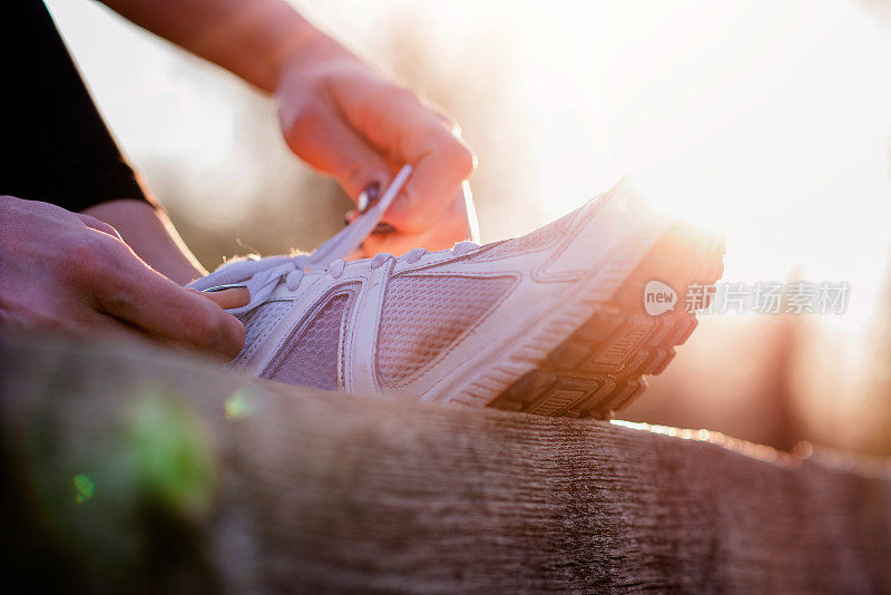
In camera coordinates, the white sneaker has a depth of 10.7 inches.
